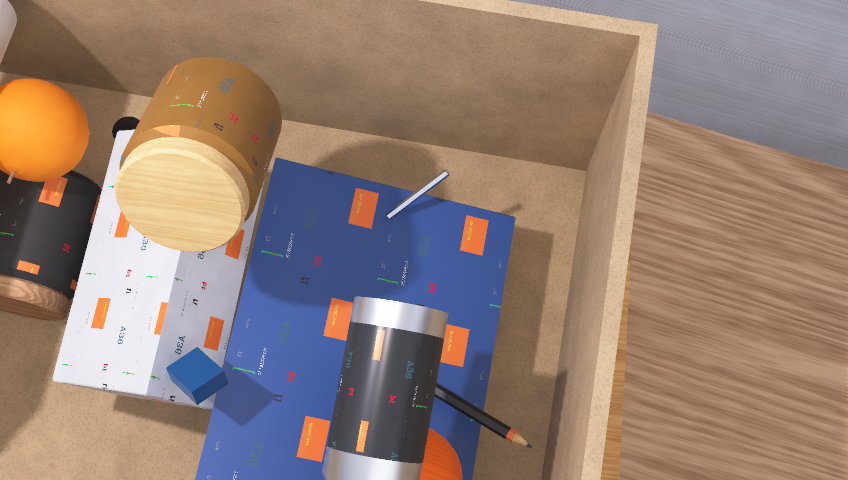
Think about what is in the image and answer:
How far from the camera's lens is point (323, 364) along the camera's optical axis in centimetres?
68.8

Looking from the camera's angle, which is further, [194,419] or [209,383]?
[194,419]

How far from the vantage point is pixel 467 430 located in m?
0.696

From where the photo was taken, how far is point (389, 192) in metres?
0.732

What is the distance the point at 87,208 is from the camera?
746 millimetres

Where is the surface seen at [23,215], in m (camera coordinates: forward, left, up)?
(0.718, 0.287, 0.018)

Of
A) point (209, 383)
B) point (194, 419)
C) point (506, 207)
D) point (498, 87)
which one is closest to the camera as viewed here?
point (209, 383)

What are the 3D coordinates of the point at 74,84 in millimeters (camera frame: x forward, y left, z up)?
(839, 293, 130)

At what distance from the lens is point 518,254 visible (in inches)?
31.16

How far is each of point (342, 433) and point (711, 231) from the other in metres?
0.384

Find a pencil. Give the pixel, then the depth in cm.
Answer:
[479, 416], 67.4 cm

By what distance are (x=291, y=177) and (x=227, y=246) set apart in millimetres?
73

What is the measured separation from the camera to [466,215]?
73.9 cm

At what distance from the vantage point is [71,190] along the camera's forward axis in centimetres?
73.6

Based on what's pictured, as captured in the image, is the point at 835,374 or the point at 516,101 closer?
the point at 516,101

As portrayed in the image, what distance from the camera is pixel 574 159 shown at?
79.6 cm

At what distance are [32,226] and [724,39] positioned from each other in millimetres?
641

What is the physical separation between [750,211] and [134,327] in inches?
19.06
